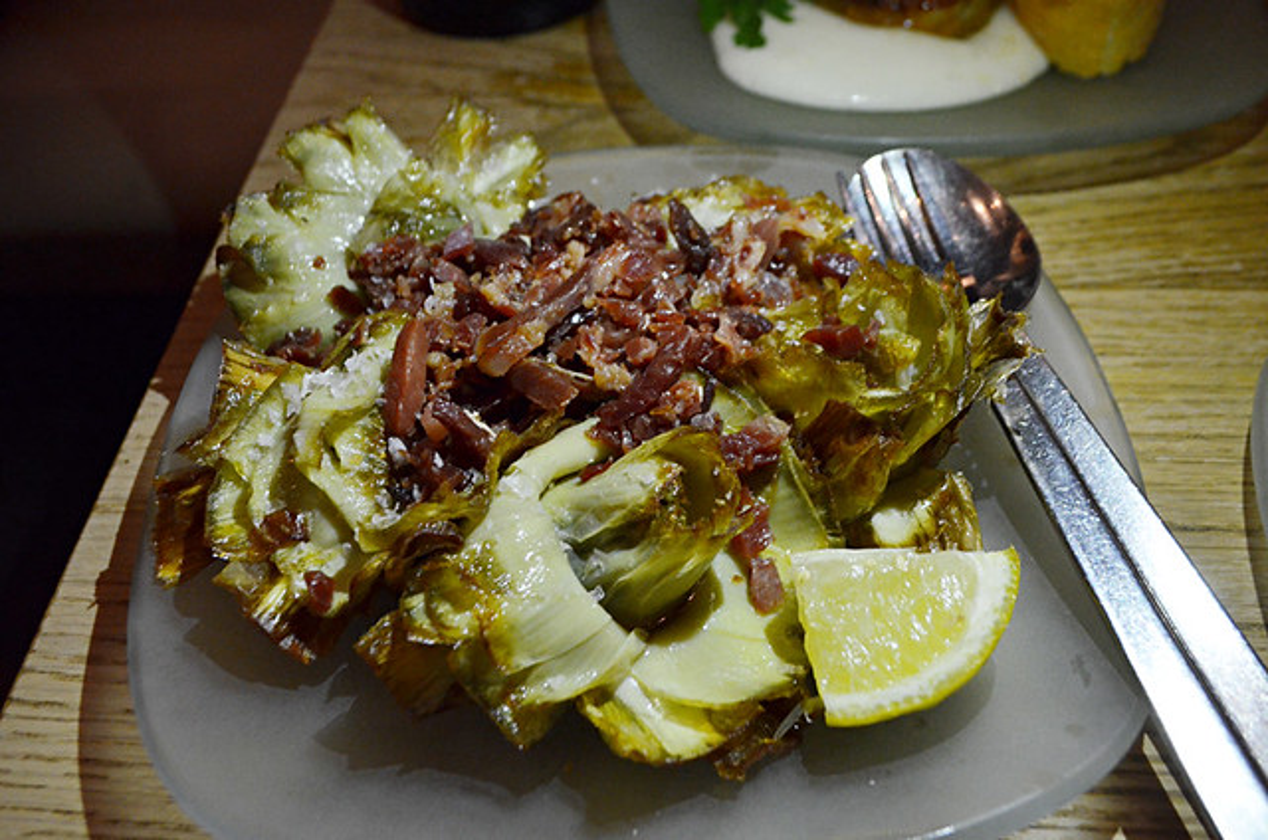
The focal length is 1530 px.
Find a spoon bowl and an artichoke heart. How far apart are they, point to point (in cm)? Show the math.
Spoon bowl: pixel (944, 222), depth ≈ 35.7 cm
Artichoke heart: pixel (522, 601), depth ≈ 25.8 cm
Offset across the image ≈ 11.9 cm
Depth offset = 35.7 − 25.8 = 9.9 cm
Distance = √(offset across the image² + depth offset²) = √(11.9² + 9.9²) = 15.5 cm
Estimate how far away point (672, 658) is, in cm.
26.9
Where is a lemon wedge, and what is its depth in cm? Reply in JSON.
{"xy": [900, 625], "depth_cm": 26.5}
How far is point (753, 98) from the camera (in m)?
0.44
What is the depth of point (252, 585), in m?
0.27
